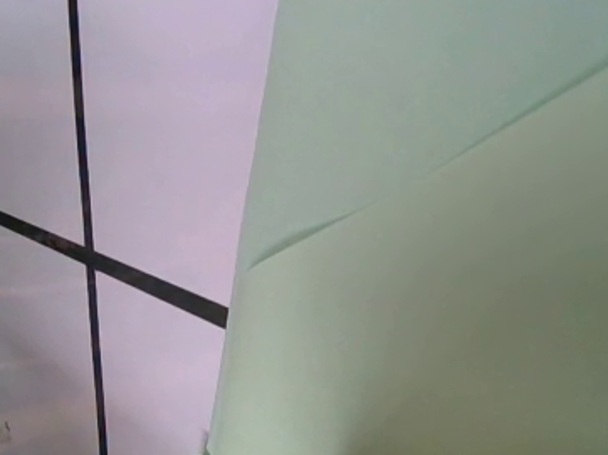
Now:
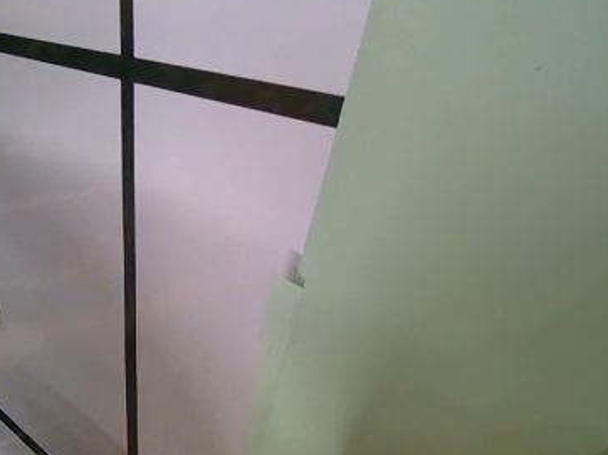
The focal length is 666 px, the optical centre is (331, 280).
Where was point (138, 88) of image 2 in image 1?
[98, 274]
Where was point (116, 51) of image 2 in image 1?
[82, 243]
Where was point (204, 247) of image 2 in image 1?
[149, 401]
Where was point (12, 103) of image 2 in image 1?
[12, 266]
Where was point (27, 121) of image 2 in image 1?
[23, 283]
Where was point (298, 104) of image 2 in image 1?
[200, 307]
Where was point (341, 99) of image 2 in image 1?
[226, 309]
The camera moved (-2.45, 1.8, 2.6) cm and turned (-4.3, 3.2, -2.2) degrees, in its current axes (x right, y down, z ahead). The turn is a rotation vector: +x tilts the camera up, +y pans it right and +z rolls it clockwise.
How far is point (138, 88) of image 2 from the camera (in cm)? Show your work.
Match in image 1: (98, 274)
Lens distortion: small
Without the rotation = (98, 274) rotated by (4.3, -3.2, 2.2) degrees = (56, 213)
Disparity in y = 213 - 88 = 125 px
Pixels from centre = 213 - 280 = -67 px
Depth = (focal length * move down - pixels from centre * move ahead) / disparity = (666 * 1.8 - (-67) * 2.6) / 125 = (1198.8 - (-174.2)) / 125 = 1373 / 125 = 11.0 cm
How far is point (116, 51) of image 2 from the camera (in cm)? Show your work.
Match in image 1: (82, 243)
Lens distortion: small
Without the rotation = (82, 243) rotated by (4.3, -3.2, 2.2) degrees = (39, 181)
Disparity in y = 181 - 51 = 130 px
Pixels from centre = 181 - 280 = -99 px
Depth = (focal length * move down - pixels from centre * move ahead) / disparity = (666 * 1.8 - (-99) * 2.6) / 130 = (1198.8 - (-257.4)) / 130 = 1456.2 / 130 = 11.2 cm
